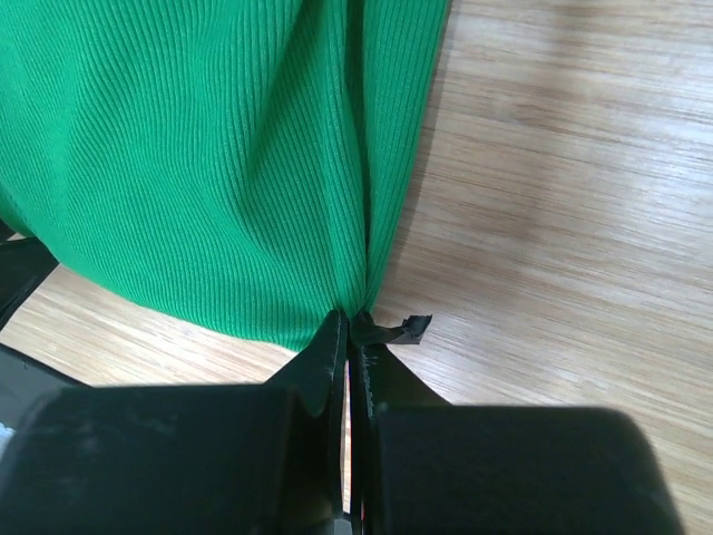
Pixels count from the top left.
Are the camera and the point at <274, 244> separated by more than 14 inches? Nope
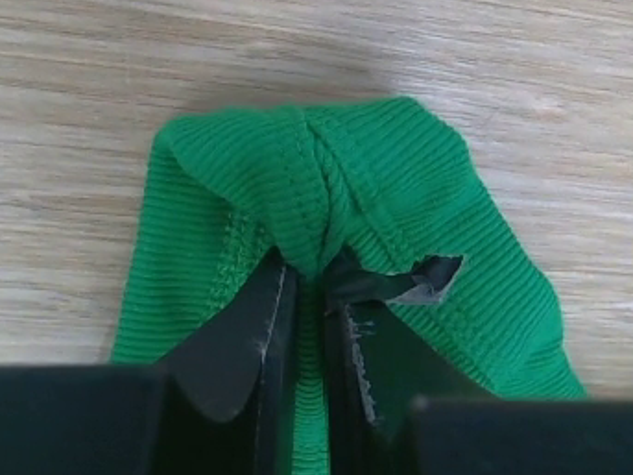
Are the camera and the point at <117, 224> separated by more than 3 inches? Yep
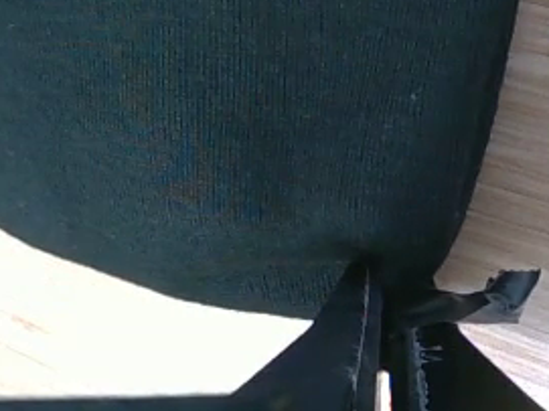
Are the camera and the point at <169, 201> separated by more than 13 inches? Nope
